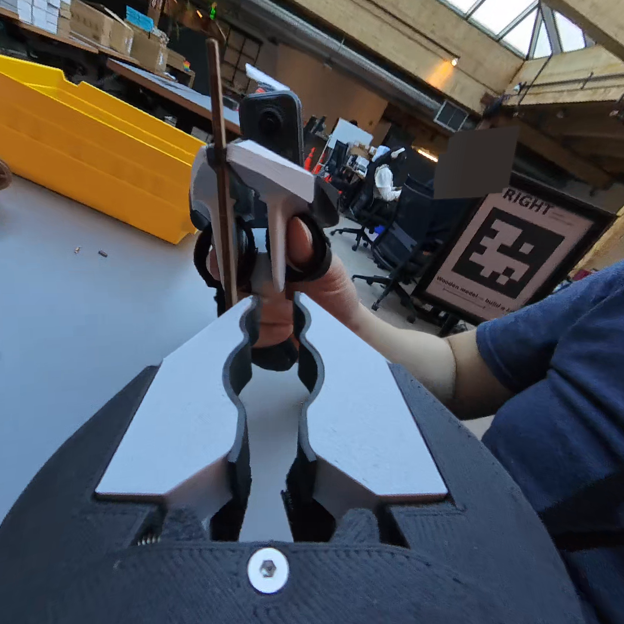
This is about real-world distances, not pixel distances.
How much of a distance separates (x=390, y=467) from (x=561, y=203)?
0.84 meters

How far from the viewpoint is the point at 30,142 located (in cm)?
37.0

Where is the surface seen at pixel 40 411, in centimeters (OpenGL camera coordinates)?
(-15.5, -5.7, -18.0)

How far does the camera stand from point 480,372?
15.61 inches

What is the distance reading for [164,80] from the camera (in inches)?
69.79

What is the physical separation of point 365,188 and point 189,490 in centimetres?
451.8

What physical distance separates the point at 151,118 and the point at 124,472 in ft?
2.05

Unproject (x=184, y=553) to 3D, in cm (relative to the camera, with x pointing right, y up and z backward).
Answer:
(-1.9, -3.6, -4.9)

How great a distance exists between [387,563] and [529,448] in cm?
28.5

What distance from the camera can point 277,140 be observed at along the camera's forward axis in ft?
0.84

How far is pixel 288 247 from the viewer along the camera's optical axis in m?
0.19

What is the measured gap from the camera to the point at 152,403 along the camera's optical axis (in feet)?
0.26

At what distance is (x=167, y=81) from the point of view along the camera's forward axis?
70.78 inches

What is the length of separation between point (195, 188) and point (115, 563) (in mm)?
129

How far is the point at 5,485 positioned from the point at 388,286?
2.82 metres

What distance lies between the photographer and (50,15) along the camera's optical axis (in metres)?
2.46

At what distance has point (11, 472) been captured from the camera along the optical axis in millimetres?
149

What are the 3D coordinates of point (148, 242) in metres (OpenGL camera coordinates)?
(-0.204, 0.085, -0.414)
